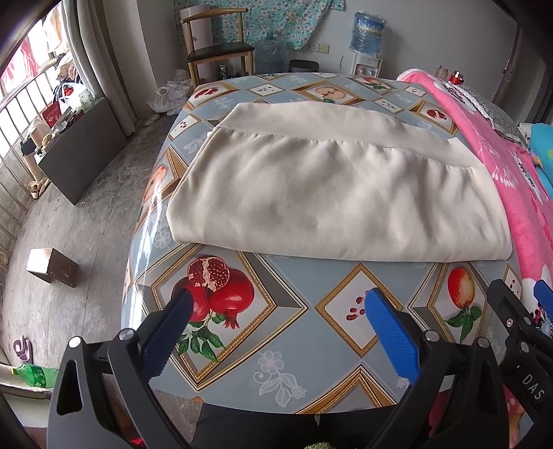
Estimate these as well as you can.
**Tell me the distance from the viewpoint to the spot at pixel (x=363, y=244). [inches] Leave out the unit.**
7.5

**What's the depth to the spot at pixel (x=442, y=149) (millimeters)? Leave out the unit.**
273

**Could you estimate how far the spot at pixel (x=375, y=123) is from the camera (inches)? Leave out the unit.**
10.5

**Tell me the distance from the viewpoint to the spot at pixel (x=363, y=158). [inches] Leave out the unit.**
9.5

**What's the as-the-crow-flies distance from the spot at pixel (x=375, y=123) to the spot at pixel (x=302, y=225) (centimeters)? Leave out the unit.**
21.2

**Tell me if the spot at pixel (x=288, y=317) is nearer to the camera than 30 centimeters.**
Yes.

